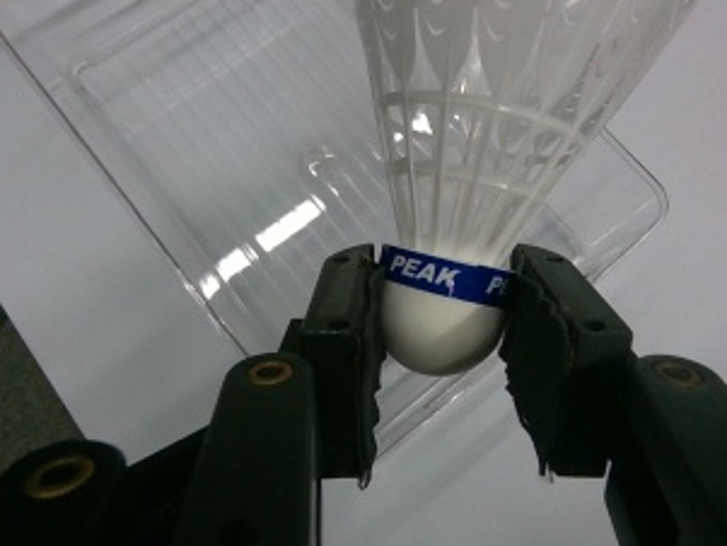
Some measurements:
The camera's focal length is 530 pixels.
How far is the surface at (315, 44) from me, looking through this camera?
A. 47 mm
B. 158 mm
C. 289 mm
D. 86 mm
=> C
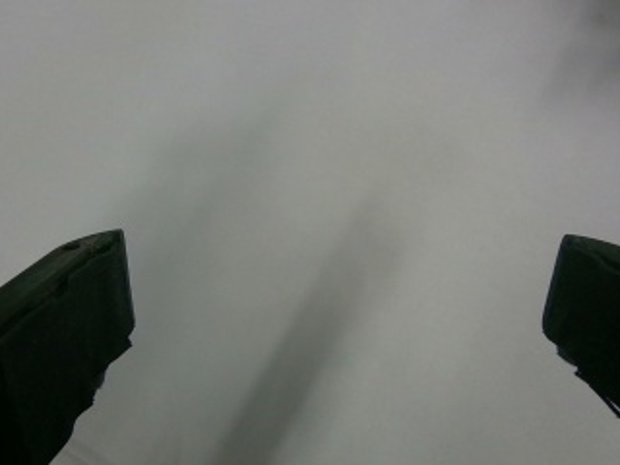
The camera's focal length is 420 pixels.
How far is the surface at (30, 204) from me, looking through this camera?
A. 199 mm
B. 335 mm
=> A
